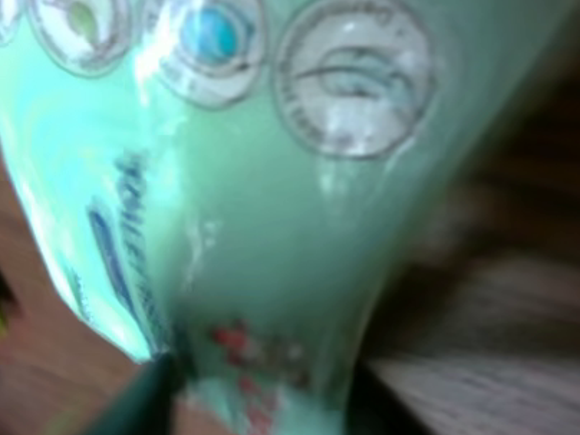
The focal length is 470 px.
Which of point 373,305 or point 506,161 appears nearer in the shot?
point 506,161

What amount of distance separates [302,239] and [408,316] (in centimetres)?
3.1

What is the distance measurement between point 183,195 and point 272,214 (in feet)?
0.050

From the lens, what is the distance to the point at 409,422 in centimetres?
6.7

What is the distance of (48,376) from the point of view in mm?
215

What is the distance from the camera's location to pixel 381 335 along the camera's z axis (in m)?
0.095

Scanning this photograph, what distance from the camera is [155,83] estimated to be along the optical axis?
6.6 cm

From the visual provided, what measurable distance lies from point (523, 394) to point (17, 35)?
0.109 metres

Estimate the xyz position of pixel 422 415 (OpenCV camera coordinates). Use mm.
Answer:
(28, 43, 103)

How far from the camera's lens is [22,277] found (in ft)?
0.531

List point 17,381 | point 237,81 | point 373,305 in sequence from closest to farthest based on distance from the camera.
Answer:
point 237,81
point 373,305
point 17,381

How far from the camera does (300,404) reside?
3.55 inches

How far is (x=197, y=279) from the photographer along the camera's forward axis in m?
0.081

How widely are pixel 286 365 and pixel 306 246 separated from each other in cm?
2.7

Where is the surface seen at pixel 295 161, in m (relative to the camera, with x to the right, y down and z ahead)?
(0.001, -0.008, 0.064)

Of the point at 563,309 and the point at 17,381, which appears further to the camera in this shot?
the point at 17,381

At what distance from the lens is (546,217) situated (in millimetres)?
67

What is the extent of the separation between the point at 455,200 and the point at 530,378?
0.037 metres

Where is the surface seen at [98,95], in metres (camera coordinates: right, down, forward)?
(-0.031, -0.020, 0.073)

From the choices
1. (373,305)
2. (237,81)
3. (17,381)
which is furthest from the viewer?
(17,381)

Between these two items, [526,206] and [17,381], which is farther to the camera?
[17,381]

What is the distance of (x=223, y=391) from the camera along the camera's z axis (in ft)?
0.303

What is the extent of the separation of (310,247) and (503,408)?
5.2 centimetres
